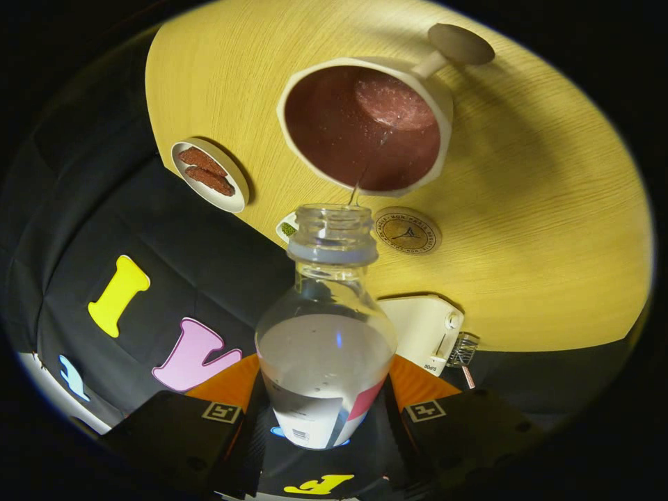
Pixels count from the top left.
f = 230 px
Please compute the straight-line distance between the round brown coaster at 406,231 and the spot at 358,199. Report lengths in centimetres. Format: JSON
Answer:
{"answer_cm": 8.1}
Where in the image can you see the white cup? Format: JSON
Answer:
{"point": [441, 112]}
